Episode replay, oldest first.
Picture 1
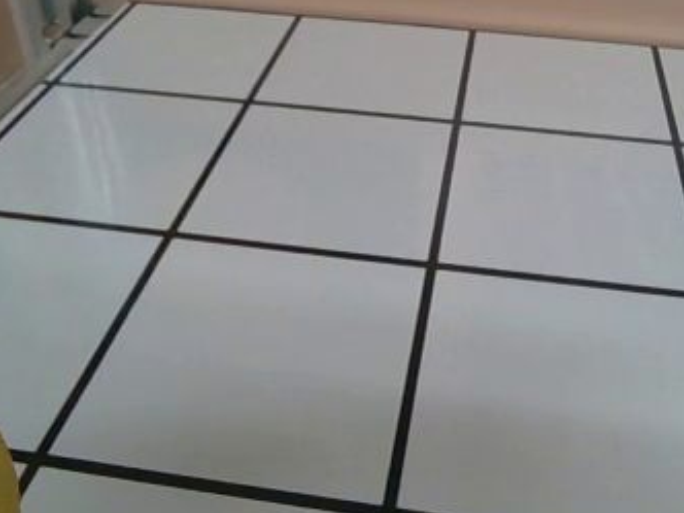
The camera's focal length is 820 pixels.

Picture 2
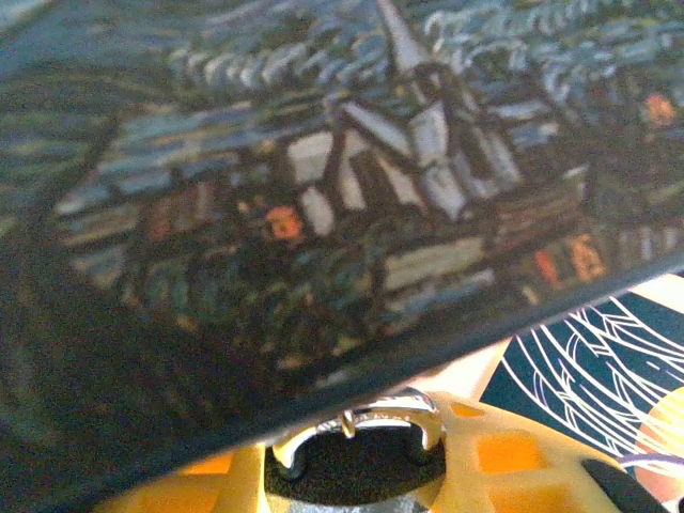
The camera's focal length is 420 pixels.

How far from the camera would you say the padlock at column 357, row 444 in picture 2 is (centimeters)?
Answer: 6.5 centimeters
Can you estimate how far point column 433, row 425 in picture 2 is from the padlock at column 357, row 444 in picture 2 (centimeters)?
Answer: 1.5 centimeters
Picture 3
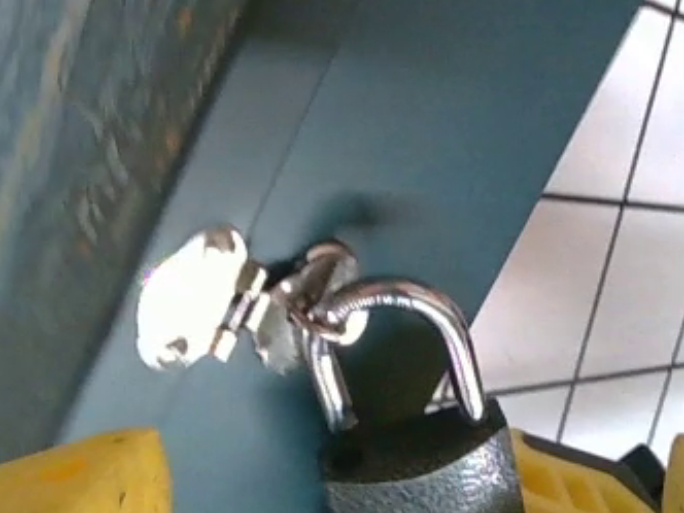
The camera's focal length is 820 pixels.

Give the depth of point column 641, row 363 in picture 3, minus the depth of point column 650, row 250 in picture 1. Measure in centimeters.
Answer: 17.7 centimeters
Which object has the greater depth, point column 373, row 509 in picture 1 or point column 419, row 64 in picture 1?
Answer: point column 419, row 64 in picture 1
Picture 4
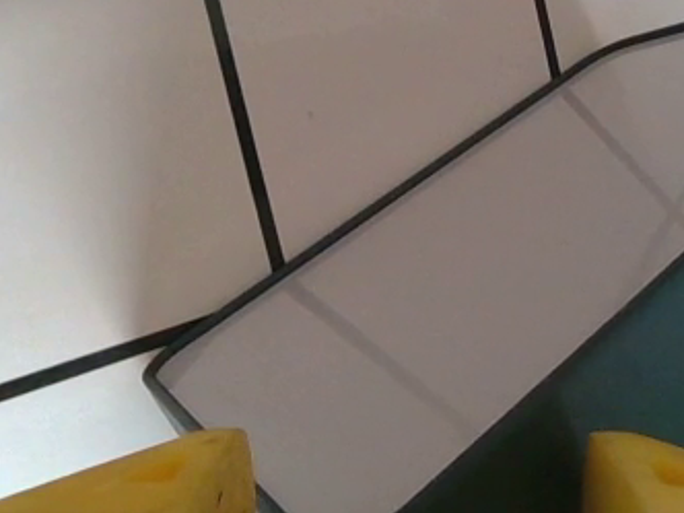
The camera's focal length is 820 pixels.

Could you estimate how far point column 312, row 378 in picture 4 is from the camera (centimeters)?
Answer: 13.5 centimeters
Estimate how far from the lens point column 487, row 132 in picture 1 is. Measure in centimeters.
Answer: 36.3 centimeters
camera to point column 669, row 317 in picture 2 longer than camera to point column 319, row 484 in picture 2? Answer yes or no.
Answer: yes
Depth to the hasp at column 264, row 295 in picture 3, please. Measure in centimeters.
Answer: 12.9 centimeters
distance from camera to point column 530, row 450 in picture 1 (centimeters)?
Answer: 23.6 centimeters
